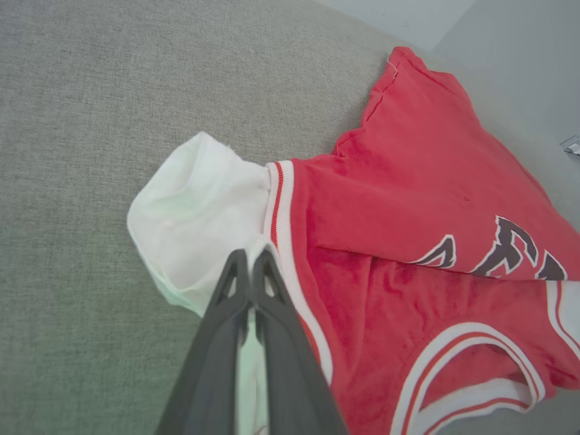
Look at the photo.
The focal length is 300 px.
At what distance from the camera does pixel (323, 203) appear? [cm]
Answer: 15.9 centimetres
At what distance from the camera does pixel (324, 344) appear? [cm]
Answer: 13.8 centimetres
At what distance from the camera does pixel (118, 351) appear? [cm]
Answer: 11.5 centimetres
At what distance from the camera does pixel (517, 15) appear? [cm]
Answer: 70.7 centimetres
At what distance from the camera does pixel (324, 315) appear? [cm]
Answer: 14.8 centimetres
At what distance from the camera does pixel (174, 32) appear? [cm]
Answer: 18.5 centimetres
